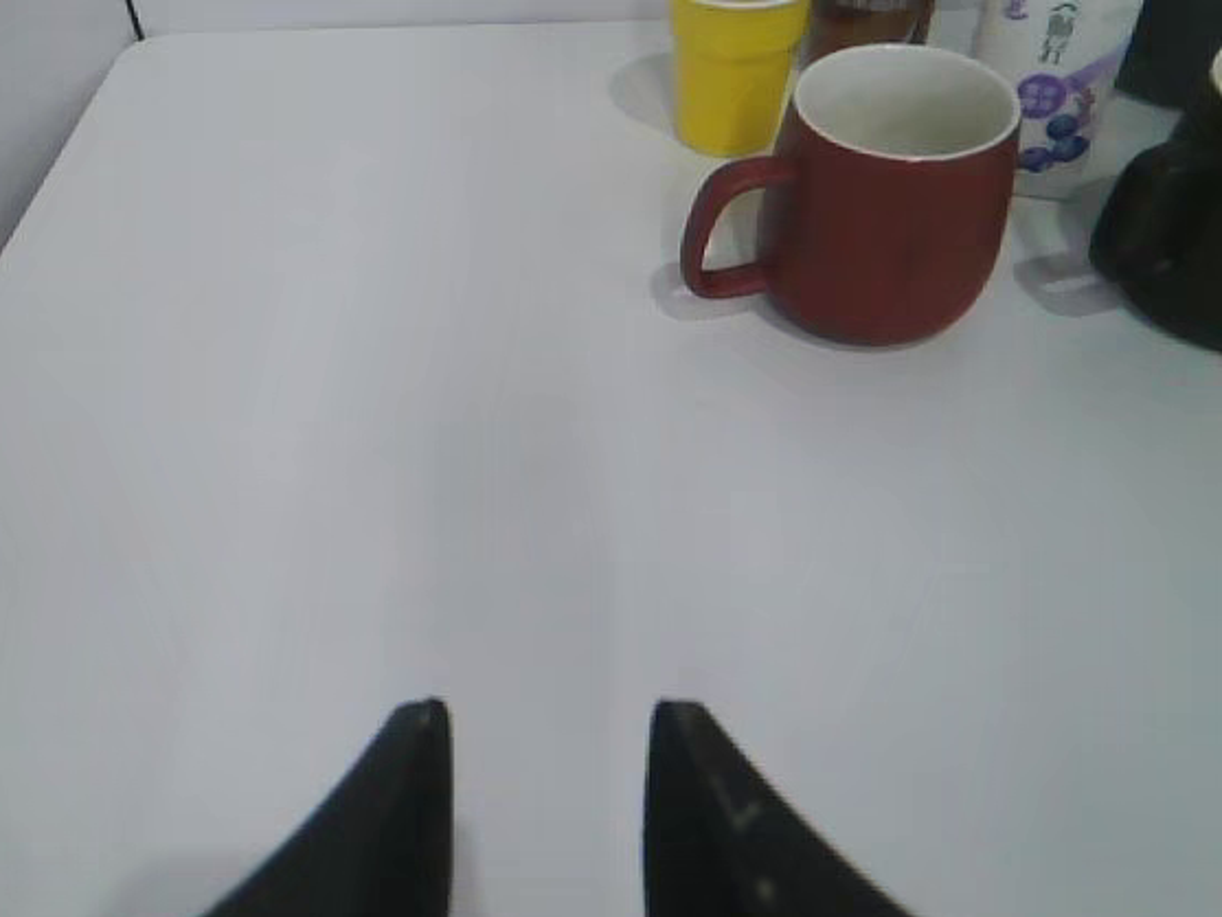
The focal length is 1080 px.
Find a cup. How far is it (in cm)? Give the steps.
Location: (887, 176)
Edge pixels: (812, 329), (905, 46)
Size in pixels = sqrt((905 - 812)**2 + (329 - 46)**2) = 298 px
Actual size ~ 11.2 cm
Depth = focal length * actual size / size in pixels = 1080 * 11.2 / 298 = 40.6 cm
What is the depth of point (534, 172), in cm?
50.7
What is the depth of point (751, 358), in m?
0.41
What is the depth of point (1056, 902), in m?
0.27
